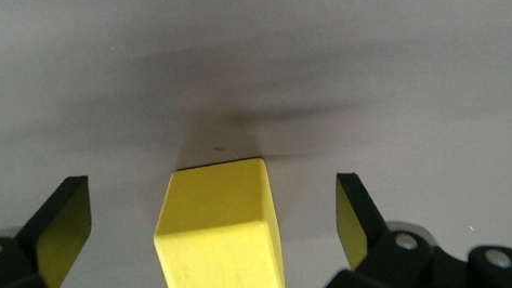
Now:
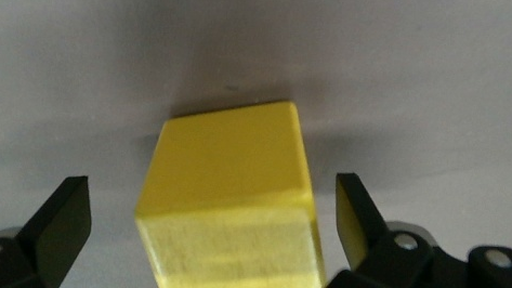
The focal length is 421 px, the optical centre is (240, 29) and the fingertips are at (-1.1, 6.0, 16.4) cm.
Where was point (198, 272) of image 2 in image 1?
[196, 278]
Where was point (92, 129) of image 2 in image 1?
[119, 179]
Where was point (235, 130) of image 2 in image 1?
[222, 179]
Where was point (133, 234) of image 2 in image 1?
[152, 255]
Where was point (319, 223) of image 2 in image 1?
[281, 247]
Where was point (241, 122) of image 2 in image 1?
[226, 174]
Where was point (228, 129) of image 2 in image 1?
[217, 178]
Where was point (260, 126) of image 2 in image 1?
[239, 176]
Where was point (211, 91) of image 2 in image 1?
[205, 151]
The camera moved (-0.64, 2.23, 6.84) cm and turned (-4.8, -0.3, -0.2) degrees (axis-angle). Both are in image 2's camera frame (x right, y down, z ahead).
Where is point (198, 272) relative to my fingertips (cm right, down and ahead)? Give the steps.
Match in image 1: (196, 278)
Lens distortion: small
With the camera's turn undone = (196, 278) rotated by (4.8, 0.3, 0.2) degrees = (199, 232)
Disparity in y = 232 - 272 = -40 px
Pixels from centre = 232 - 29 = 203 px
Depth = (focal length * move down - pixels from centre * move ahead) / disparity = (421 * 2.23 - 203 * 6.84) / (-40) = (938.83 - 1388.52) / (-40) = -449.69 / (-40) = 11.2 cm
Right of the camera = (x - centre x) * depth / focal length = (198 - 240) * 11.2 / 421 = -1.1 cm
Down from the camera = (y - centre y) * depth / focal length = (272 - 29) * 11.2 / 421 = 6.5 cm
Offset = (right, down, depth) - fingertips = (-1.1, 6.5, 11.2) - (-1.1, 6.0, 16.4) = (0.0, 0.5, -5.2) cm
If I closed now, would that point be between the fingertips? no
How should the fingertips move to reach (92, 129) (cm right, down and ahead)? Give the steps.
Match in image 1: (119, 179)
Lens distortion: small
With the camera's turn undone = (119, 179) rotated by (4.8, 0.3, 0.2) degrees = (124, 140)
Disparity in x = 124 - 92 = 32 px
Pixels from centre = 124 - 240 = -116 px
Depth = (focal length * move right - pixels from centre * move ahead) / disparity = (421 * (-0.64) - (-116) * 6.84) / 32 = (-269.44 - (-793.44)) / 32 = 524 / 32 = 16.4 cm
Right of the camera = (x - centre x) * depth / focal length = (92 - 240) * 16.4 / 421 = -5.8 cm
Down from the camera = (y - centre y) * depth / focal length = (129 - 29) * 16.4 / 421 = 3.9 cm
Offset = (right, down, depth) - fingertips = (-5.8, 3.9, 16.4) - (-1.1, 6.0, 16.4) = (-4.7, -2.1, 0.0) cm
If I closed now, would that point be between the fingertips? no
